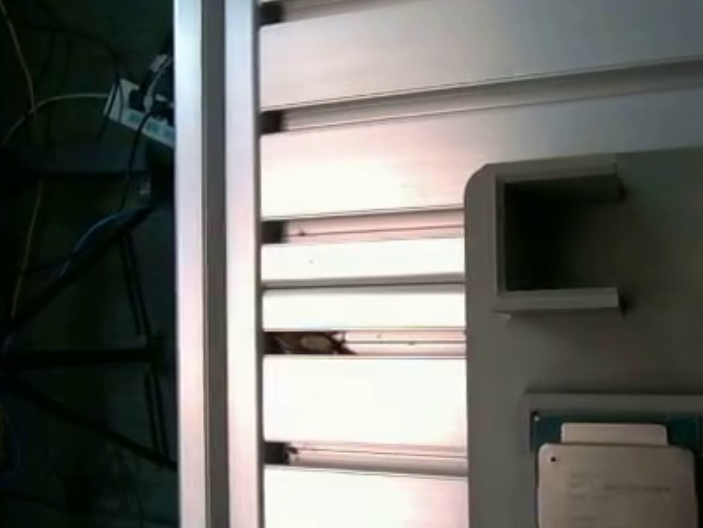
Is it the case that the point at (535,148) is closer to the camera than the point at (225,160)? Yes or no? yes
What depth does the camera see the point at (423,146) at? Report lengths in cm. 27.0 centimeters
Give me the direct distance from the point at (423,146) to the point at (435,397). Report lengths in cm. 9.7 centimeters
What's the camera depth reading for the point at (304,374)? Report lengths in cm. 28.1 centimeters
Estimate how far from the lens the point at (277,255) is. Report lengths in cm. 28.3 centimeters
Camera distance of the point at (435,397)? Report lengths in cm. 27.0 centimeters
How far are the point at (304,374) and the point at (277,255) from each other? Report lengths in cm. 4.9 centimeters
